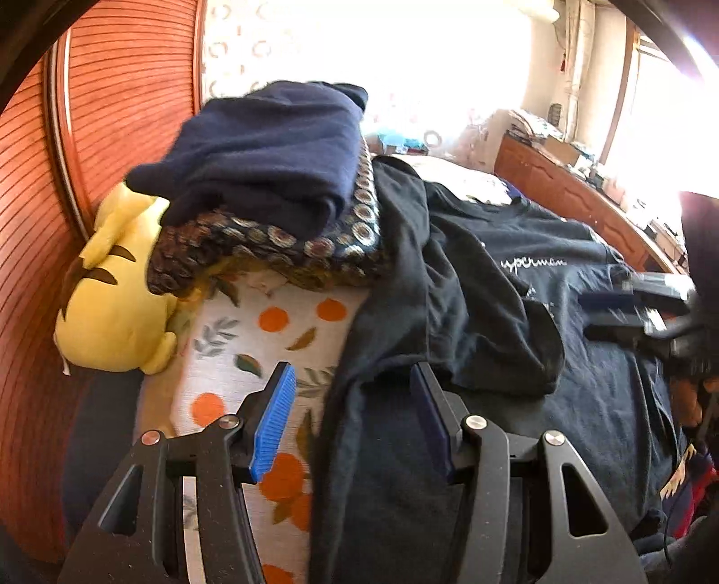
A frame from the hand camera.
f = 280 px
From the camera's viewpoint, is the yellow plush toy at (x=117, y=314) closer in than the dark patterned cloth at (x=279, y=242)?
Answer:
No.
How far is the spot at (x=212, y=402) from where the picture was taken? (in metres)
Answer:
Relative to the camera, the spot at (x=212, y=402) sits at a depth of 0.13 m.
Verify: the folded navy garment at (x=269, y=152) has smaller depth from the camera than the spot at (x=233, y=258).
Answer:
Yes.
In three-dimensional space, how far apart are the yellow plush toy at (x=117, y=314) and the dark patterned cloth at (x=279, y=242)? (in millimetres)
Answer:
In the real scene, the yellow plush toy at (x=117, y=314) and the dark patterned cloth at (x=279, y=242) are separated by 303 mm, point to point.
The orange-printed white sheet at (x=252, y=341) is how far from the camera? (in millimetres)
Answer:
Seen from the camera, the orange-printed white sheet at (x=252, y=341) lies at a depth of 158 mm.
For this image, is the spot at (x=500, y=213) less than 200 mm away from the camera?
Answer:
No.
